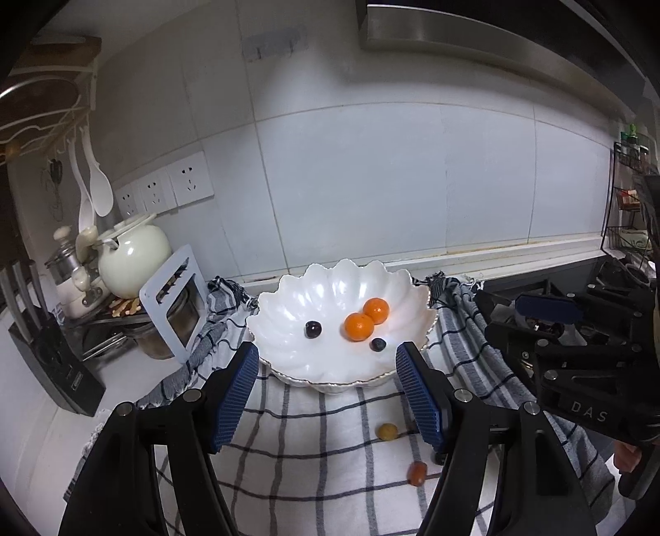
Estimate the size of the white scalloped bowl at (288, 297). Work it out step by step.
True size: about 27.1 cm
Edge pixels: (254, 338), (437, 310)
Apparent size = sqrt((437 - 254)^2 + (338 - 310)^2) = 185 px
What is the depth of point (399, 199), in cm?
45.0
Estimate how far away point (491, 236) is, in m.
0.49
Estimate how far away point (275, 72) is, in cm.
32.0
